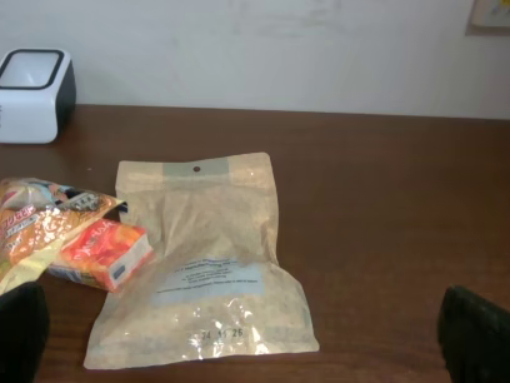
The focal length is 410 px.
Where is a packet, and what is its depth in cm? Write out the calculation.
Pixel: (101, 257)
Edges: (76, 282), (130, 225)
Size in pixels = sqrt((130 - 76)^2 + (282 - 225)^2) = 79 px
Real size ≈ 5.6 cm
Depth = focal length * real size / size in pixels = 410 * 5.6 / 79 = 29.1 cm
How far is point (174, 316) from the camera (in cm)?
25.9
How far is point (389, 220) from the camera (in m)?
0.40
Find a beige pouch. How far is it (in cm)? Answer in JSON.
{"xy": [210, 303], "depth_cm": 26.4}
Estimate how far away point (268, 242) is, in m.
0.34
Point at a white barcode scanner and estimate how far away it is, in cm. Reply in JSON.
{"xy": [26, 102], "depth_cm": 48.5}
